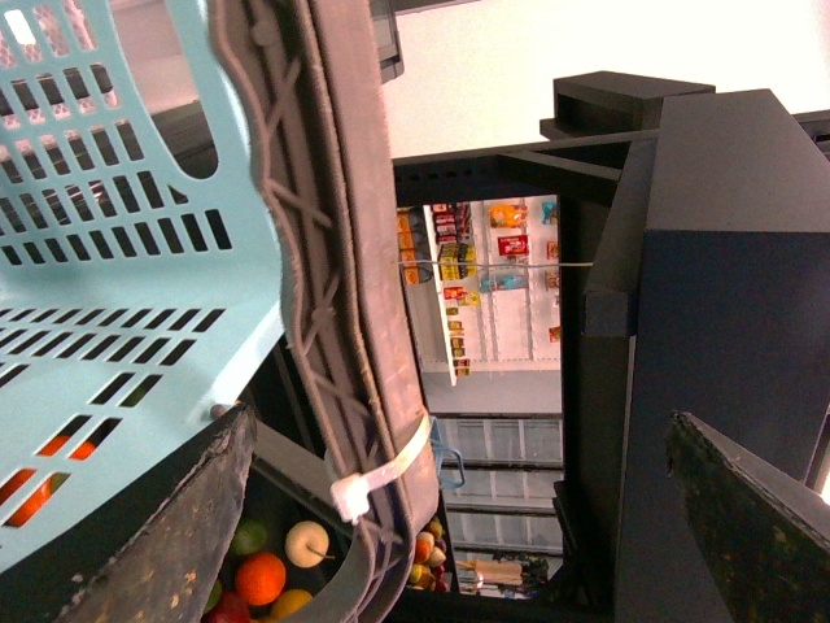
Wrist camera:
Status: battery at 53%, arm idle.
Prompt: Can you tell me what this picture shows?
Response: A gripper's two dark fingers reach in at the bottom beside a tilted light blue slotted basket and a brown padded edge, with colourful fruit below and shelves of packaged goods in the background.

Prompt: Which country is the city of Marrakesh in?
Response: Marrakesh is in Morocco.

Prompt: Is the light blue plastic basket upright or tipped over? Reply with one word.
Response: Tipped

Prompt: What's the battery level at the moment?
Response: The battery is at 53%.

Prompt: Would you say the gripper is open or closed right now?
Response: The gripper is open, with a wide gap between its two dark fingers.

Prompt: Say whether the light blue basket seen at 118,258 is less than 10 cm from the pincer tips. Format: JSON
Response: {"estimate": false}

